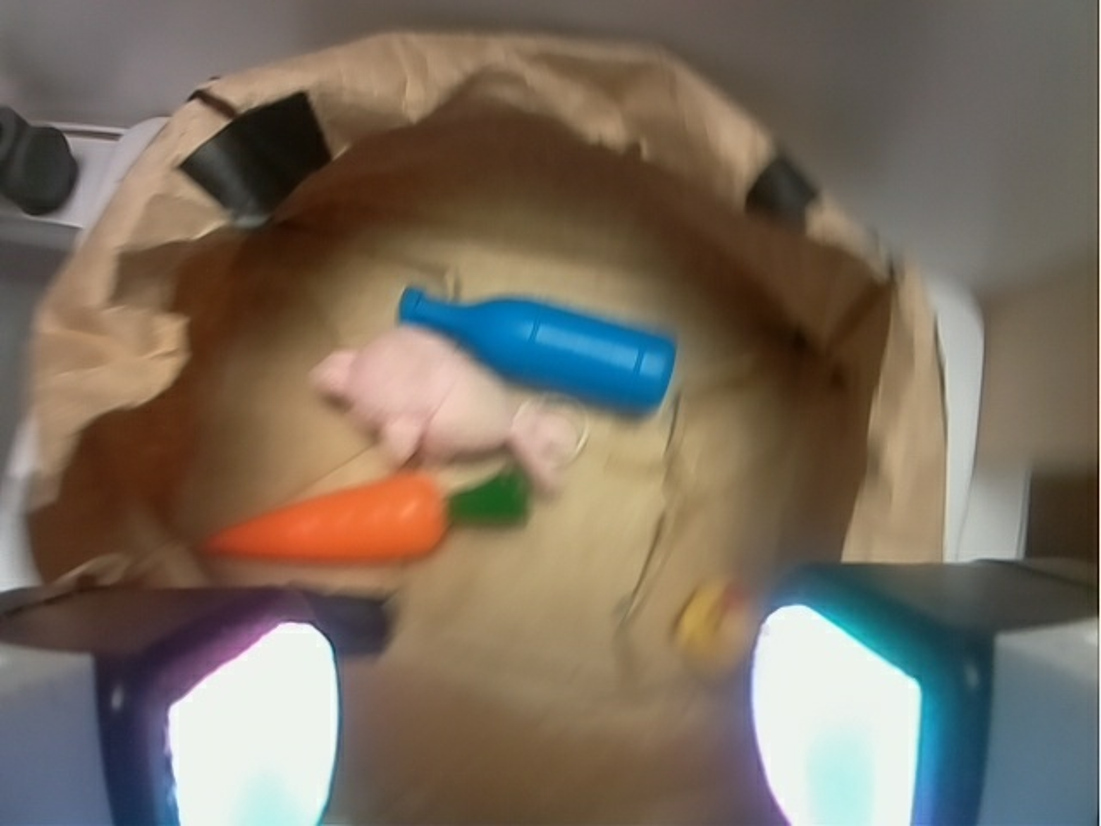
Prompt: Would the blue plastic bottle be too wide for fingers opened to 3 inches? True or false?
Response: false

Prompt: The brown paper bag at pixel (563, 171) remains still. In the picture, must the blue plastic bottle travel down or up to get to it?
Response: up

Prompt: Direction in the image for moving the pink plush toy to the brown paper bag at pixel (563, 171)? Answer up or down.
Response: up

